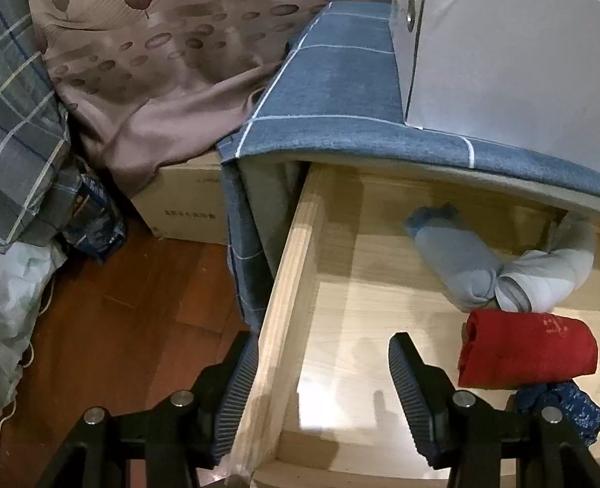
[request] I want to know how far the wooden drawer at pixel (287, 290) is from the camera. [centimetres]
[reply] 18.7cm.
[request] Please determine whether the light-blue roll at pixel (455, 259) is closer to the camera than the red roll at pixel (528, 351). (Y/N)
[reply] N.
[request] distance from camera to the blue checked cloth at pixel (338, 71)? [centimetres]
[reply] 20.7cm.
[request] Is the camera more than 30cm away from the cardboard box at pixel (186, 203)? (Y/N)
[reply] Y.
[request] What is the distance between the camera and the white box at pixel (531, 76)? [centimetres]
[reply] 11.2cm.
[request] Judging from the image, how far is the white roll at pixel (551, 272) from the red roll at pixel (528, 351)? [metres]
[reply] 0.075m.
